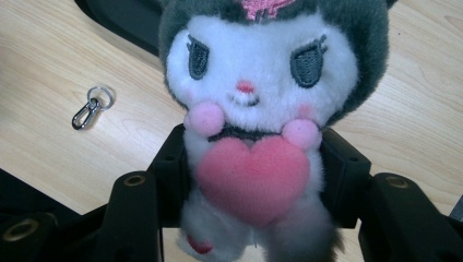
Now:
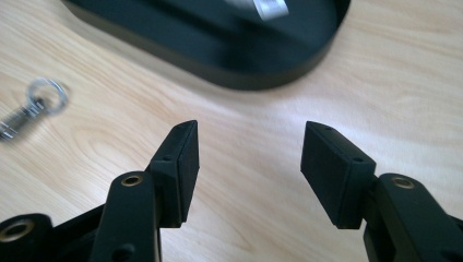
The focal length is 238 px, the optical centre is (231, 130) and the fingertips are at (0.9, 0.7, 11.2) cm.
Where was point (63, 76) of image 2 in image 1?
[107, 80]
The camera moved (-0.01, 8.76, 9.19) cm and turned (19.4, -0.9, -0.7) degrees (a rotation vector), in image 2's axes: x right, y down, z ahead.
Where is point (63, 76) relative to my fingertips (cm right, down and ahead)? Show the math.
Match in image 1: (107, 80)
Lens distortion: small
Without the rotation = (107, 80) rotated by (-19.4, 0.9, 0.7) degrees = (114, 160)
Shift in y = 160 - 76 = 84 px
Pixels from centre = 160 - 130 = 30 px
Depth = (focal length * move down - pixels from centre * move ahead) / shift = (238 * 8.76 - 30 * 9.19) / 84 = (2084.88 - 275.7) / 84 = 1809.18 / 84 = 21.5 cm
Right of the camera = (x - centre x) * depth / focal length = (63 - 231) * 21.5 / 238 = -15.2 cm
Down from the camera = (y - centre y) * depth / focal length = (76 - 130) * 21.5 / 238 = -4.9 cm
Offset = (right, down, depth) - fingertips = (-15.2, -4.9, 21.5) - (0.9, 0.7, 11.2) = (-16.1, -5.6, 10.3) cm
Is that point where the fingertips would close? no
